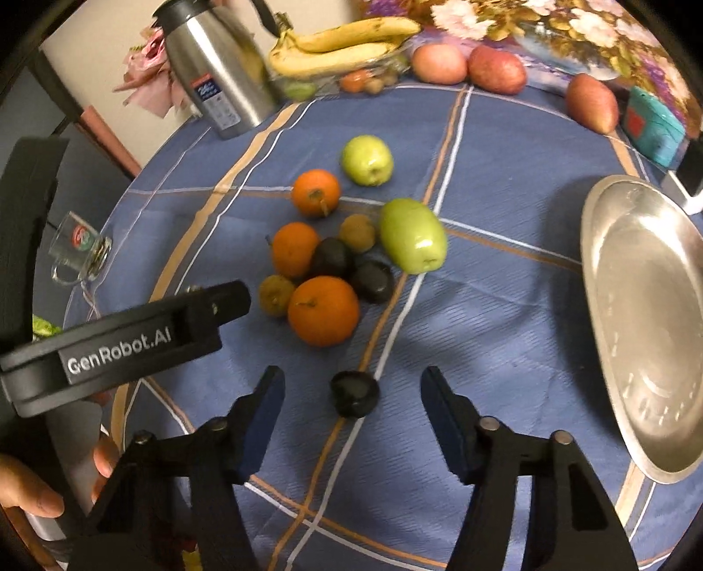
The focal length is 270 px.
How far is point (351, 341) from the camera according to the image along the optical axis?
0.158 m

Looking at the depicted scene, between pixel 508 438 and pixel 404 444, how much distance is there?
7.4cm

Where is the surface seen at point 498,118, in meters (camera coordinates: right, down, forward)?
(0.155, -0.191, 0.200)

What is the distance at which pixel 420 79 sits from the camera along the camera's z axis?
26.3 cm

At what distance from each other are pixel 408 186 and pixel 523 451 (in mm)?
188

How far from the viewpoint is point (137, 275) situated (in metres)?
0.253

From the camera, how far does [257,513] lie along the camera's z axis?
0.409 feet

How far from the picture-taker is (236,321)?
18.4 cm

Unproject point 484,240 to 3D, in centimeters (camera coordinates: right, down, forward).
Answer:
(8.9, -4.0, 15.9)

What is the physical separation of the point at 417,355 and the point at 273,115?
0.374 metres

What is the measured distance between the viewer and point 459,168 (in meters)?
0.186

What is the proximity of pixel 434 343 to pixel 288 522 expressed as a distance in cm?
14.1

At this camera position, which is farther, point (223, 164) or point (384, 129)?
point (223, 164)

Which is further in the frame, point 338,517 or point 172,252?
point 172,252

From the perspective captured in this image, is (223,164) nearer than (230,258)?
No

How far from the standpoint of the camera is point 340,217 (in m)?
0.195

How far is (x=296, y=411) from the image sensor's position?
148mm

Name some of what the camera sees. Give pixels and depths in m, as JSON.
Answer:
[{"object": "lone dark fruit", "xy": [355, 393], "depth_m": 0.129}]
